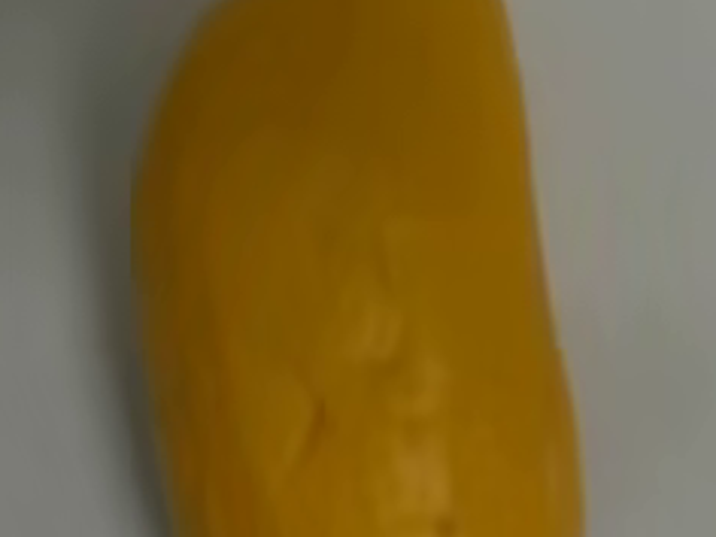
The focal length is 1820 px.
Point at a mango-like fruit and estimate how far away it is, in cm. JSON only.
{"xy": [353, 368], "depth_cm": 23.3}
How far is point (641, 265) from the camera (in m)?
0.282
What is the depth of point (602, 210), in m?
0.281
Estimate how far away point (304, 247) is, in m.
0.232
